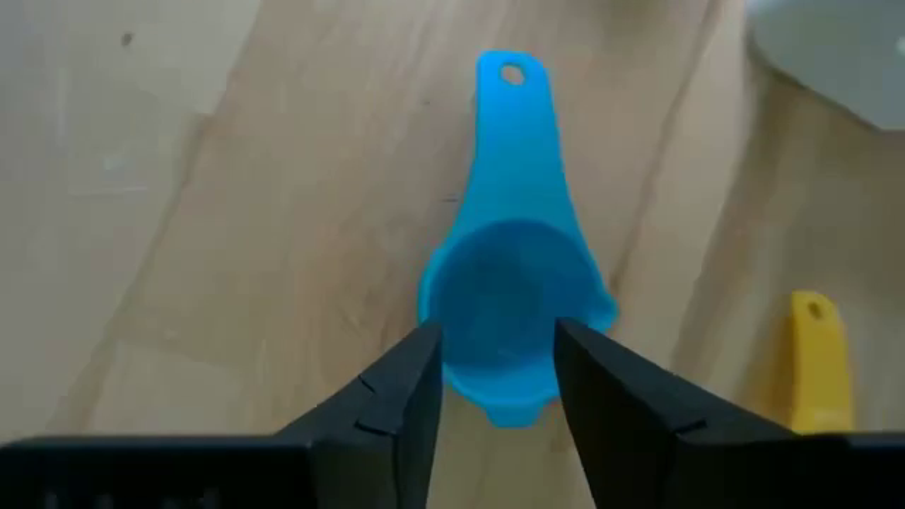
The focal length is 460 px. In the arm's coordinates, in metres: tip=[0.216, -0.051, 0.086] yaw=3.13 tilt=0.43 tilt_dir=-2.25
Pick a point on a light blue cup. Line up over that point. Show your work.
Light blue cup: at (511, 277)
Spot straight below the gripper: (419, 299)
Error right in the picture ≈ 0.028 m
Error up in the picture ≈ 0.011 m
Picture right, in the arm's axes = (cos(yaw), sin(yaw)) = (cos(3.13), sin(3.13)) = (-1.000, 0.012)
Picture up, in the arm's axes = (-sin(yaw), cos(yaw)) = (-0.012, -1.000)
Move = error right * picture right + error up * picture up = 0.028 * (-1.000, 0.012) + 0.011 * (-0.012, -1.000) = (-0.028, -0.011) m
Goal = tip + move = (0.216, -0.051) + (-0.028, -0.011) = (0.188, -0.062) m
Distance to move = sqrt((-0.028)^2 + (-0.011)^2) = 0.030 m
Lined up before the move (within 0.02 m)? 0.030 >= 0.02, so no
